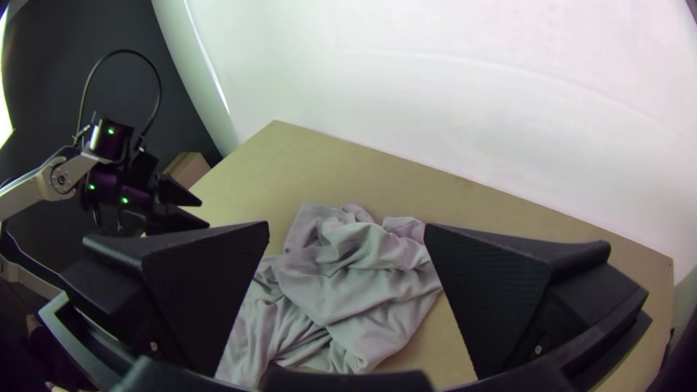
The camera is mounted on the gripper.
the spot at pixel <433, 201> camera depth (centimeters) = 42.8
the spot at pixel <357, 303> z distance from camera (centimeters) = 27.3
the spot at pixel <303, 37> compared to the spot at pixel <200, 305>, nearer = spot at pixel <200, 305>
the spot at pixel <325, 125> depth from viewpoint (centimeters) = 66.0
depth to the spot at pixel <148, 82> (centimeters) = 104.6
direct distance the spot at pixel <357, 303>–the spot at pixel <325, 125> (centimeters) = 47.9
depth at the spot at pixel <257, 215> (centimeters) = 48.2
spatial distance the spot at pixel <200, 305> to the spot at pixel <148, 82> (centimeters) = 158.0
